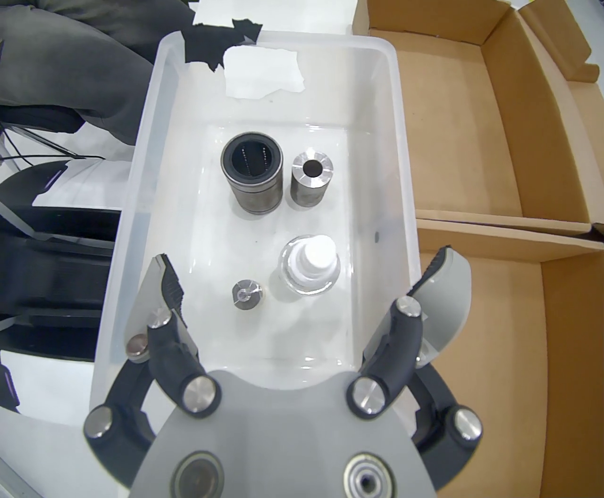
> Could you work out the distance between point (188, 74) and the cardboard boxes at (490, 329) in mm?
396
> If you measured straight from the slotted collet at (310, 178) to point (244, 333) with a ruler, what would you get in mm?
162
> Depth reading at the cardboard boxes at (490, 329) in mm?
223
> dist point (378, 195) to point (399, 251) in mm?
60
